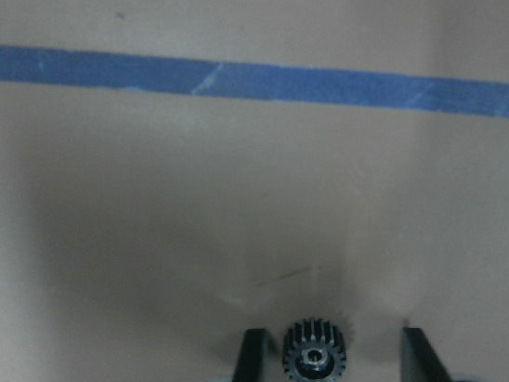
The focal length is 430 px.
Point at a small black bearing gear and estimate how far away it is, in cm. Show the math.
Pixel: (314, 356)
Endpoints: (282, 352), (345, 352)
Size in the image = 345 − 282 = 63 px
True size ≈ 2.1 cm
Depth = focal length × true size ÷ size in the image = 430 × 2.1 ÷ 63 = 14.3 cm
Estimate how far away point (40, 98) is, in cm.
12.7
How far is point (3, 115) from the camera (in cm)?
12.9
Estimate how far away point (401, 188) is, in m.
0.137
